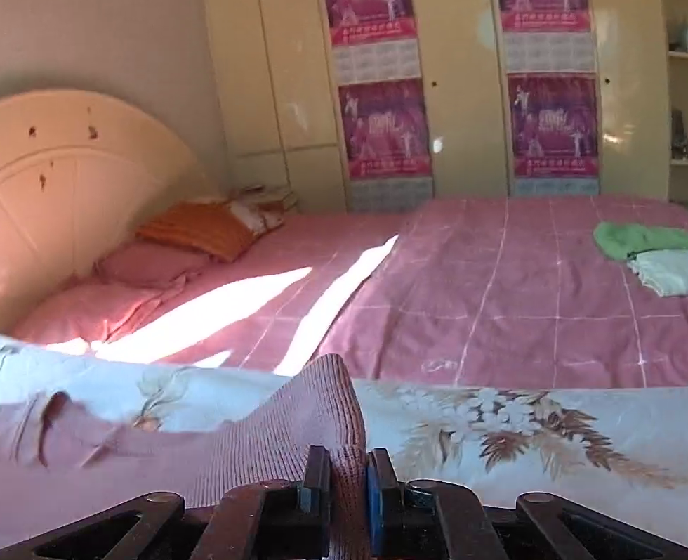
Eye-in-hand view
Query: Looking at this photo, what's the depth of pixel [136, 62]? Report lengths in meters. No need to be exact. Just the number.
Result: 1.84
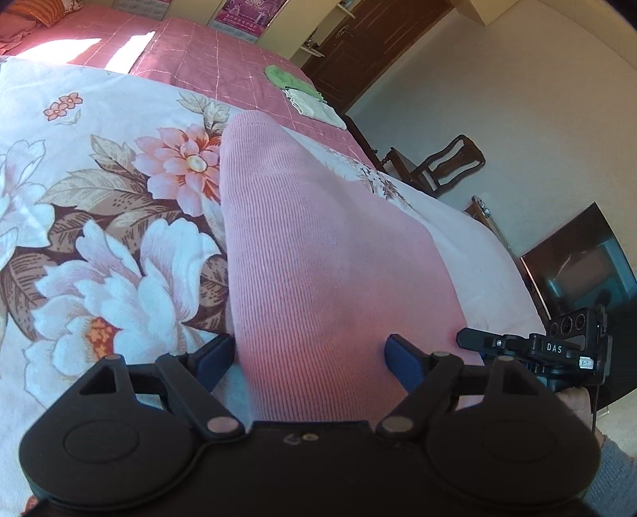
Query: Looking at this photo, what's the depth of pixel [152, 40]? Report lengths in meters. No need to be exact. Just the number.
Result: 0.76
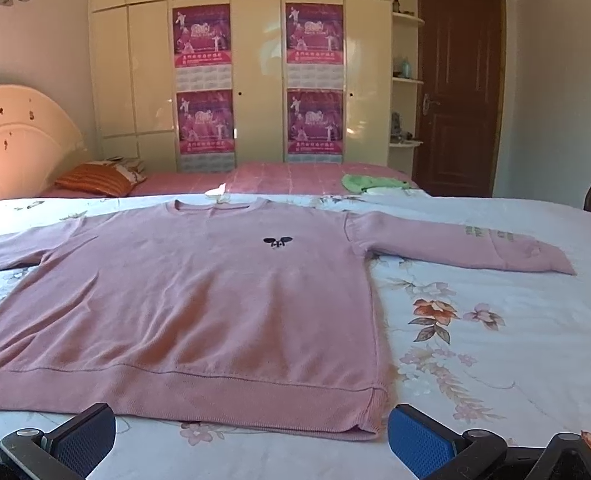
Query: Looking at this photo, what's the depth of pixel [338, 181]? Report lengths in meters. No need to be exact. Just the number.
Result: 1.96
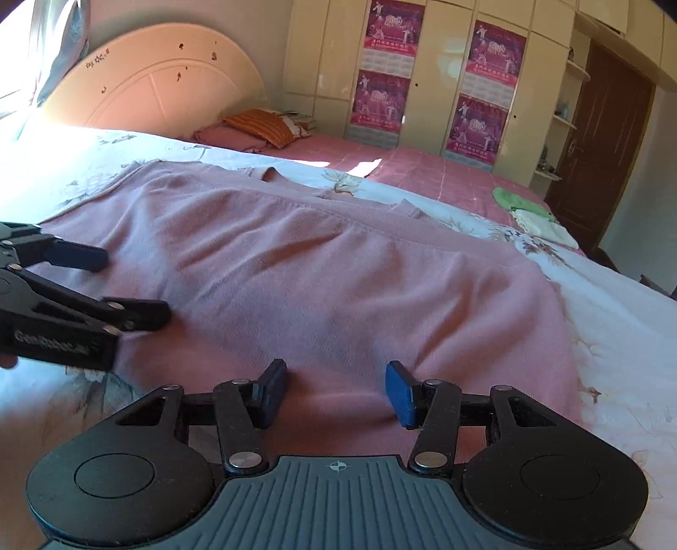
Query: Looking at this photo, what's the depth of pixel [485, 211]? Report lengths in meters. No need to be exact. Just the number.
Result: 1.06
